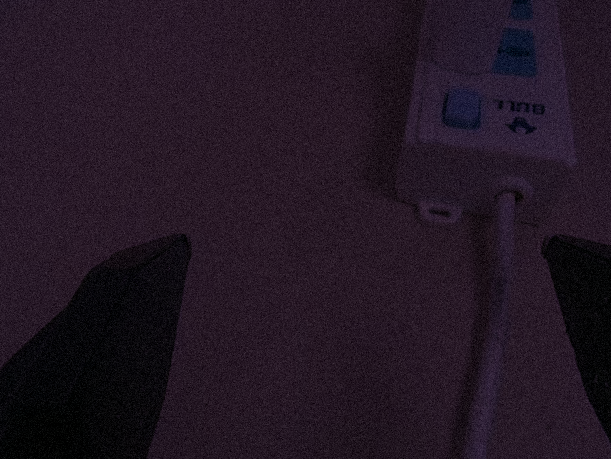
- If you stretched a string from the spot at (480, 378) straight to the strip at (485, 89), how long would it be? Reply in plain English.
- Taking depth into account, the spot at (480, 378) and the strip at (485, 89) are 9.4 cm apart.
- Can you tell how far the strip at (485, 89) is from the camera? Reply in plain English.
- The z-distance from the camera to the strip at (485, 89) is 17.8 cm.
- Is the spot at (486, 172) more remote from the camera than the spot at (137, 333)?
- yes
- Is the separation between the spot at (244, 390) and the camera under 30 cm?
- yes
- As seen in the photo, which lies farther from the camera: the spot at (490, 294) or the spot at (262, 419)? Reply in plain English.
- Of the spot at (490, 294) and the spot at (262, 419), the more remote from the camera is the spot at (490, 294).
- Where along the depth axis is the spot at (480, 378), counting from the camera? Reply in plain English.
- The distance from the camera to the spot at (480, 378) is 14.2 cm.
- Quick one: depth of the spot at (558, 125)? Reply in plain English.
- Measured from the camera, the spot at (558, 125) is 16.7 cm away.
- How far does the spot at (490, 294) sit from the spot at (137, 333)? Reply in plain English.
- In the real scene, the spot at (137, 333) and the spot at (490, 294) are separated by 11.8 cm, point to point.
